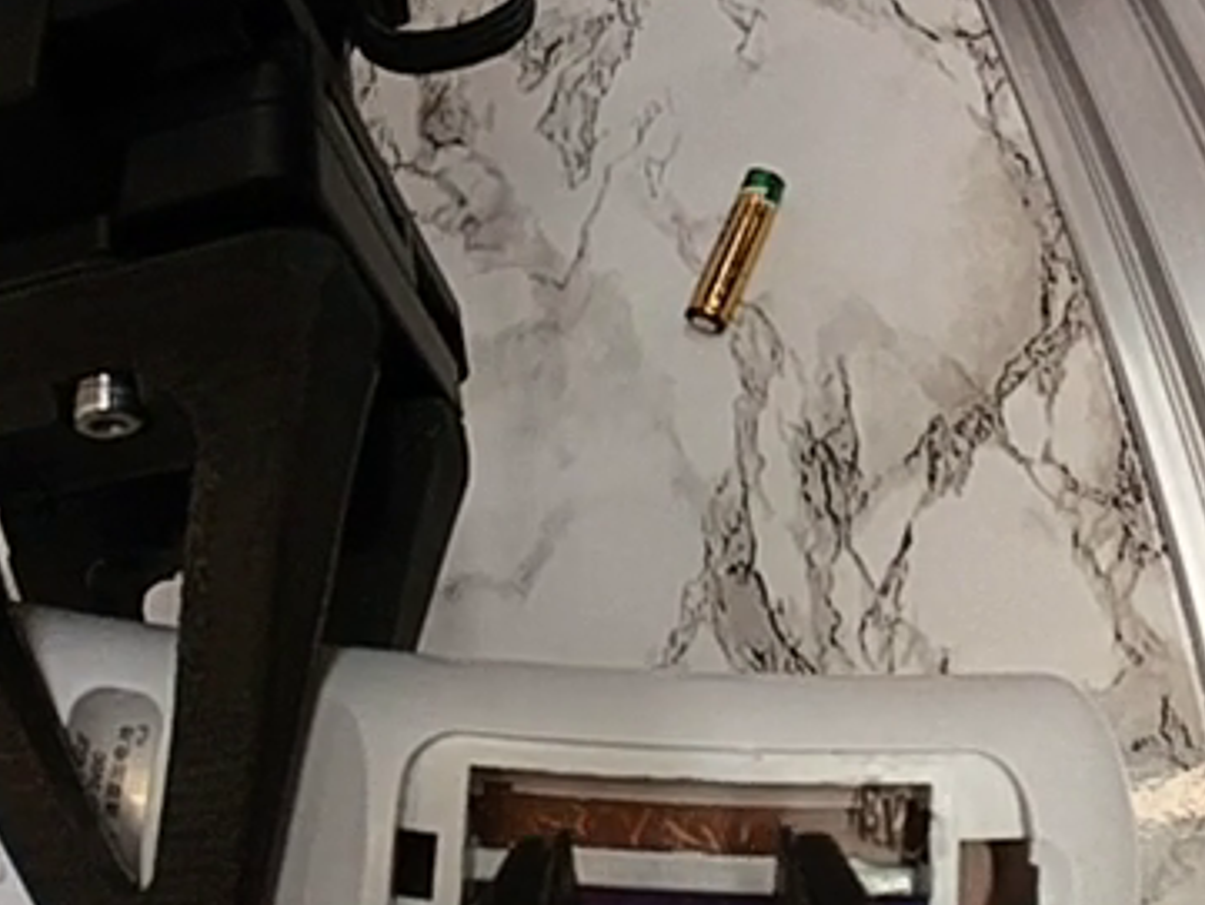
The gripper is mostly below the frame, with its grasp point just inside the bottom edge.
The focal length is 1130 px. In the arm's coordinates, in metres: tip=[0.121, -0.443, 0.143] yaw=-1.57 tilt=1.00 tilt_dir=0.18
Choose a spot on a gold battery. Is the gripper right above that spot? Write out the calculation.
Gold battery: at (722, 282)
Spot straight below the gripper: (692, 884)
Gap right in the picture ≈ -0.022 m (as if seen from straight overhead; perspective puts the point's pixel right of the landing spot)
Gap up in the picture ≈ 0.142 m
Picture right, in the arm's axes = (cos(yaw), sin(yaw)) = (cos(-1.57), sin(-1.57)) = (0.001, -1.000)
Picture up, in the arm's axes = (-sin(yaw), cos(yaw)) = (1.000, 0.001)
Move = gap right · picture right + gap up · picture up = -0.022 · (0.001, -1.000) + 0.142 · (1.000, 0.001) = (0.142, 0.022) m
Target = tip + move = (0.121, -0.443) + (0.142, 0.022) = (0.263, -0.421) m
Distance to move = √(0.142² + 0.022²) = 0.144 m
Lined up (within 0.02 m)? 0.144 ≥ 0.02, so no
